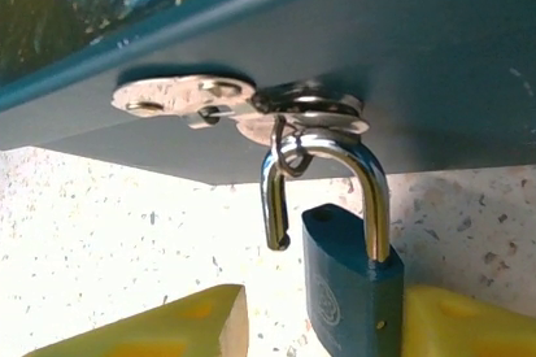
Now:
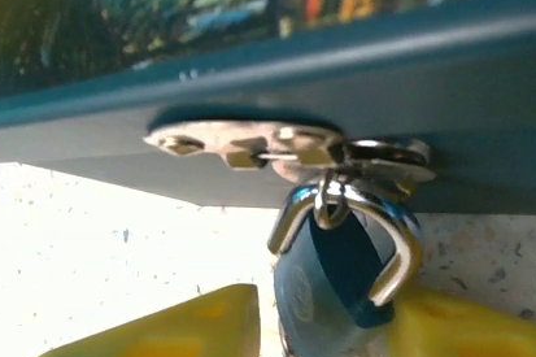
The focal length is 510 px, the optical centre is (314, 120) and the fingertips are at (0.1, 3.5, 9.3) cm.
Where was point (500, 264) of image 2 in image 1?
[466, 214]
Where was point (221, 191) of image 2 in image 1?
[216, 163]
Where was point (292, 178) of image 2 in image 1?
[262, 140]
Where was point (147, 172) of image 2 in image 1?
[150, 149]
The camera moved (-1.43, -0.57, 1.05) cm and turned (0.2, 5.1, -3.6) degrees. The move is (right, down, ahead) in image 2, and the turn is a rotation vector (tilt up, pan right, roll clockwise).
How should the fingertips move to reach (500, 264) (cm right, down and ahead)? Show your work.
Match in image 1: (466, 214)
Lens distortion: small
Corrected for the turn = (466, 214) rotated by (-0.2, -5.1, 3.6) degrees = (412, 222)
Disparity in x = 412 - 500 = -88 px
Pixels from centre = 412 - 314 = 98 px
Depth = (focal length * move right - pixels from centre * move ahead) / disparity = (510 * (-1.43) - 98 * 1.05) / (-88) = (-729.3 - 102.9) / (-88) = -832.2 / (-88) = 9.5 cm
Right of the camera = (x - centre x) * depth / focal length = (500 - 314) * 9.5 / 510 = 3.5 cm
Down from the camera = (y - centre y) * depth / focal length = (264 - 120) * 9.5 / 510 = 2.7 cm
From the fingertips = (right, down, depth) - fingertips = (3.5, 2.7, 9.5) - (0.1, 3.5, 9.3) = (3.4, -0.8, 0.2) cm
Between the fingers? maybe
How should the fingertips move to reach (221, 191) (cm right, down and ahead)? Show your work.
Match in image 1: (216, 163)
Lens distortion: small
Corrected for the turn = (216, 163) rotated by (-0.2, -5.1, 3.6) degrees = (165, 158)
Disparity in x = 165 - 221 = -56 px
Pixels from centre = 165 - 314 = -149 px
Depth = (focal length * move right - pixels from centre * move ahead) / disparity = (510 * (-1.43) - (-149) * 1.05) / (-56) = (-729.3 - (-156.45)) / (-56) = -572.85 / (-56) = 10.2 cm
Right of the camera = (x - centre x) * depth / focal length = (221 - 314) * 10.2 / 510 = -1.9 cm
Down from the camera = (y - centre y) * depth / focal length = (191 - 120) * 10.2 / 510 = 1.4 cm
From the fingertips = (right, down, depth) - fingertips = (-1.9, 1.4, 10.2) - (0.1, 3.5, 9.3) = (-2.0, -2.1, 0.9) cm
Between the fingers? no
